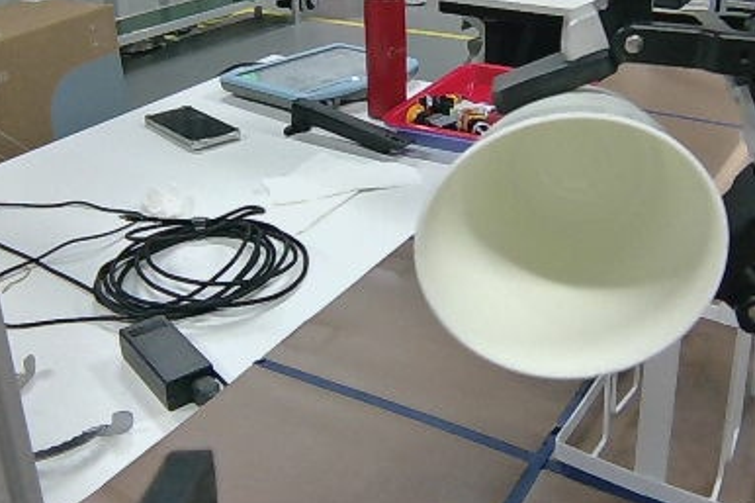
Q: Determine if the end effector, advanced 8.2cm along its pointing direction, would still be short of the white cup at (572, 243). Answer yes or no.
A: Yes
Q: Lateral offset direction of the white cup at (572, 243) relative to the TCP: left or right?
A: Right
